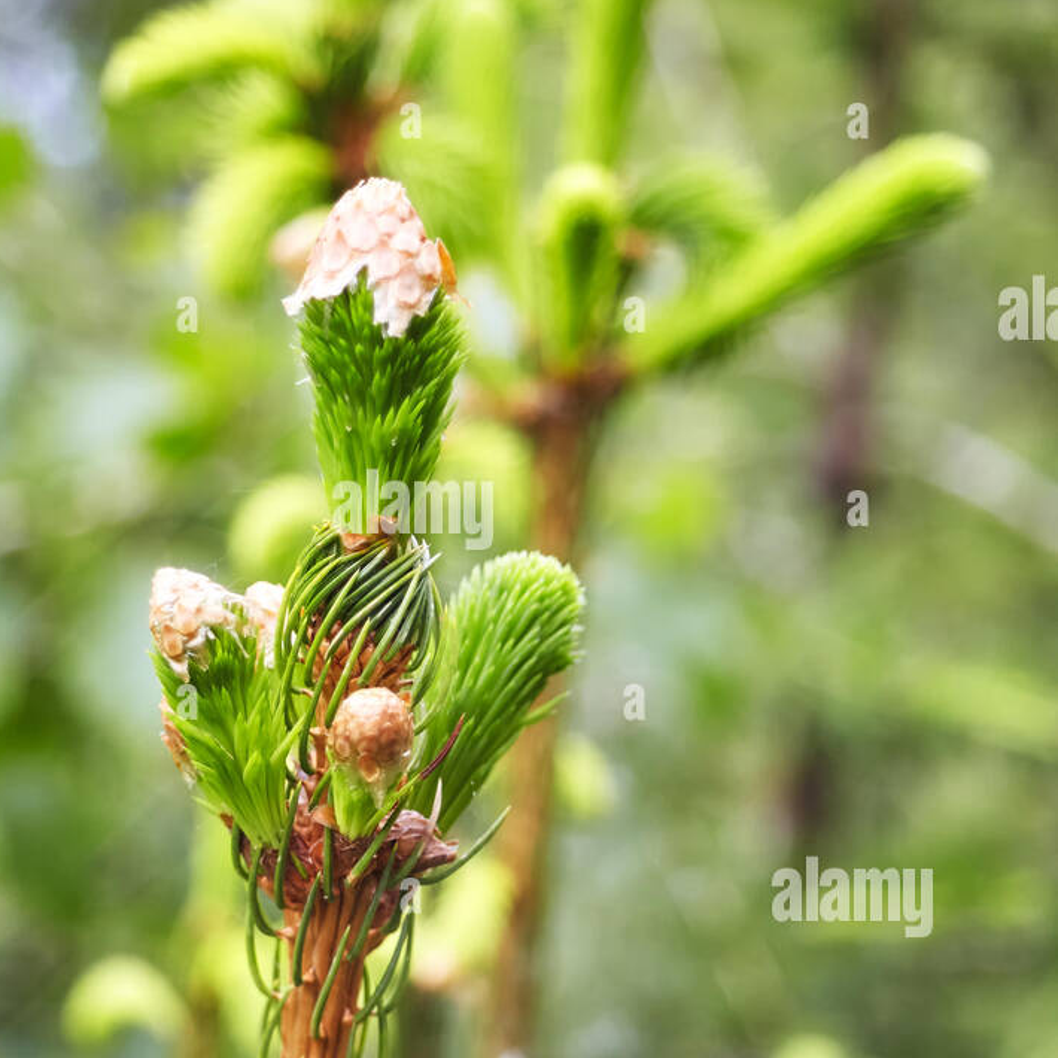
(1) Please tell me the depth of point column 376, row 398 as seen from the camera. No need to be exact. Write numbers in words.
Solution: Fourteen centimetres.
(2) What depth does the camera see the papery bud cap seen at column 377, row 255 at? No need to be exact. Write numbers in words.
Solution: Fourteen centimetres.
(3) how far away is point column 468, row 693 from the camera in this shot
No need to be exact. Write numbers in words.
Solution: Fifteen centimetres.
